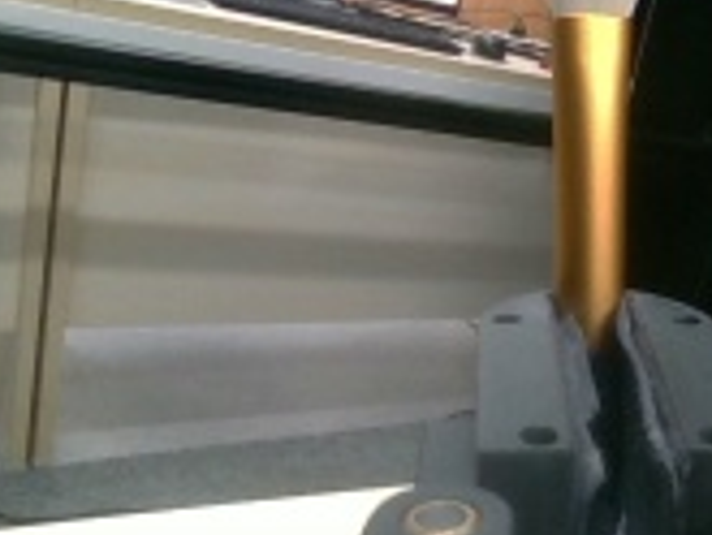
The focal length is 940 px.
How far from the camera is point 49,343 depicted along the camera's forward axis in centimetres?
150.7

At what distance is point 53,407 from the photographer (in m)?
1.567

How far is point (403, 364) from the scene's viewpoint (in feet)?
7.023

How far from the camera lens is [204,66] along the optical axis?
3.349 feet

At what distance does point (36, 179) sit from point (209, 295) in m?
0.340

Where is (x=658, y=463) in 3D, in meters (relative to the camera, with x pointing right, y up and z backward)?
(0.026, -0.017, -0.077)

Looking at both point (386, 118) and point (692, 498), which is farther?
point (386, 118)

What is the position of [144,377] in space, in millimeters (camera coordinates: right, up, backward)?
(-391, -212, -1851)

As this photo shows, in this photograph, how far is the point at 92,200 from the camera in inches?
56.99

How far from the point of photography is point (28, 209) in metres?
1.401

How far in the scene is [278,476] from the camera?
172.5cm

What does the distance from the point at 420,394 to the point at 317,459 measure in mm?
353

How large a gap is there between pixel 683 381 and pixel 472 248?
68.61 inches

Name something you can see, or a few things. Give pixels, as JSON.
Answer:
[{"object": "gold handle", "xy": [589, 166]}]

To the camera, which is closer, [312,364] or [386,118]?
[386,118]

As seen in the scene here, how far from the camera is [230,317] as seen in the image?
1.639m

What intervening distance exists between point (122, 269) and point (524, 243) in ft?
2.560
